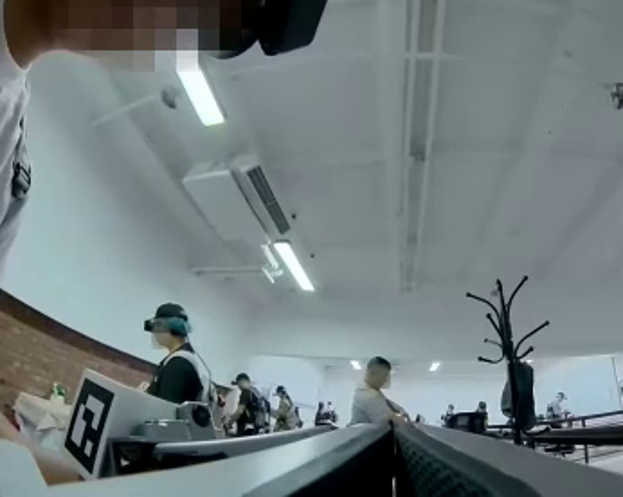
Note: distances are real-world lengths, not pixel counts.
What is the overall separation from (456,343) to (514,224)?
8.197ft

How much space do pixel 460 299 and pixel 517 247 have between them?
156.3 centimetres

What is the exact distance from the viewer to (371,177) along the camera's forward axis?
3.43 meters

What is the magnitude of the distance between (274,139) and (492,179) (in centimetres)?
279.9

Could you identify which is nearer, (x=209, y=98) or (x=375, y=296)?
(x=209, y=98)

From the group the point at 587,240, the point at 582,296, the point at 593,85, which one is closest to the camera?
the point at 593,85

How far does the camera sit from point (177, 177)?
12.220 ft

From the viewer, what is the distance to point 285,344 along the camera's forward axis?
18.294ft

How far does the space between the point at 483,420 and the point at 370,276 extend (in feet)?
12.29

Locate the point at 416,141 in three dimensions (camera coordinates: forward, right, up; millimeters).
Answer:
(2949, 1148, 1276)

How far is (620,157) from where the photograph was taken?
6.871 feet

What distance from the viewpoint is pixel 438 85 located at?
2.47m

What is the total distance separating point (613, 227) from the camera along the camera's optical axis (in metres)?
2.84

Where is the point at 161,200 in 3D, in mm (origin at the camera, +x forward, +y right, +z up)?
(4040, -2211, 724)

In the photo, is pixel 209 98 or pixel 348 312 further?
pixel 348 312

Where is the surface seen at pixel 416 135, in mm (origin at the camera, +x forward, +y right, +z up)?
(2910, 1132, 1325)

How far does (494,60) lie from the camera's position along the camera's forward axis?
6.806 ft

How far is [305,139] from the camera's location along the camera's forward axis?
3205 millimetres

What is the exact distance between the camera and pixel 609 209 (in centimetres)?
267.2

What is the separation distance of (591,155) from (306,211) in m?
4.01

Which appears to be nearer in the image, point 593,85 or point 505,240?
point 593,85

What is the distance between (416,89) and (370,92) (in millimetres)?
475

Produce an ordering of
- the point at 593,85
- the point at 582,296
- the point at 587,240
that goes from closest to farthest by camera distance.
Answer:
the point at 593,85, the point at 587,240, the point at 582,296
